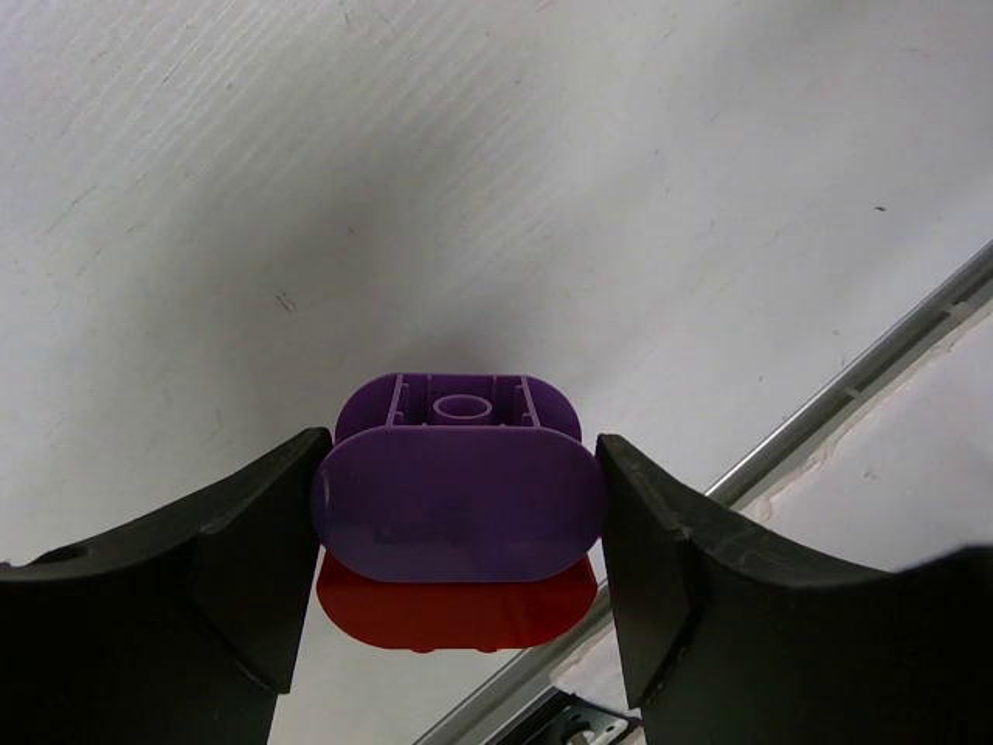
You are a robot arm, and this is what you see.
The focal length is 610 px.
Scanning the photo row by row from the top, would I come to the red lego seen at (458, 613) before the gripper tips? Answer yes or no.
no
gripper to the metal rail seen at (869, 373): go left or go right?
right
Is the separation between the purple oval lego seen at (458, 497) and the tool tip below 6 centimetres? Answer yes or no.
yes
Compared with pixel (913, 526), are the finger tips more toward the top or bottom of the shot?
top
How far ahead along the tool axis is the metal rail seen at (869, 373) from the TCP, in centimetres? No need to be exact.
10 centimetres
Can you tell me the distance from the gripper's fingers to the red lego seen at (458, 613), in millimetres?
40 millimetres
